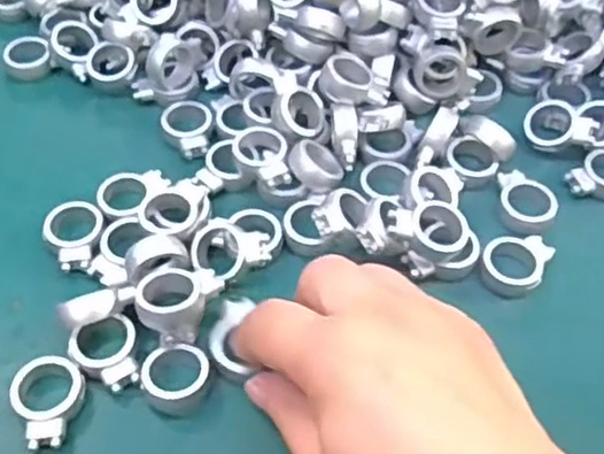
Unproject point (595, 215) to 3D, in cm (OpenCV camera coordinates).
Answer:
(13.7, -0.5, 35.1)

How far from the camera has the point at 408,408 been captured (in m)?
0.22

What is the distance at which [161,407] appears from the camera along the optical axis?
0.29 m

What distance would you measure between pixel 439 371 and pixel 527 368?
91 mm

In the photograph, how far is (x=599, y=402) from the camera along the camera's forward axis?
29.5cm

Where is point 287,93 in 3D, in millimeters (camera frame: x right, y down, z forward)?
(-7, -63, 350)

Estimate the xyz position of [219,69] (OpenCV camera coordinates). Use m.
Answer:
(-0.044, -0.083, 0.393)

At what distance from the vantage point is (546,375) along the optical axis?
0.30 metres

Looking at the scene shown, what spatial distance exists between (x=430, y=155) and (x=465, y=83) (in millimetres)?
52

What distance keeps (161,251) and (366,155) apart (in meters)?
0.11

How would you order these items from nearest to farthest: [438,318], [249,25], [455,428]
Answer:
[455,428]
[438,318]
[249,25]

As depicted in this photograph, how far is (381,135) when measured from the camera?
1.201ft

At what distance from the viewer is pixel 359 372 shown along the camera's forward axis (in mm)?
224

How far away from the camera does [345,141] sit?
0.35 meters

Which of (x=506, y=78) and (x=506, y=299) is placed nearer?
(x=506, y=299)

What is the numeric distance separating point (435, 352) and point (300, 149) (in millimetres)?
137

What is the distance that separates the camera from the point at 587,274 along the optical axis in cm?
32.9

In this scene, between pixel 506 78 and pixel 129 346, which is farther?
pixel 506 78

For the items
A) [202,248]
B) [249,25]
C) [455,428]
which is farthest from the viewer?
[249,25]

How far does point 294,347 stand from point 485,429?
6.1cm

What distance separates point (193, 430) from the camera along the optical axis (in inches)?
11.22

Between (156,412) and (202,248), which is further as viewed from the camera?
(202,248)

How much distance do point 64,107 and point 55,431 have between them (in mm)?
179
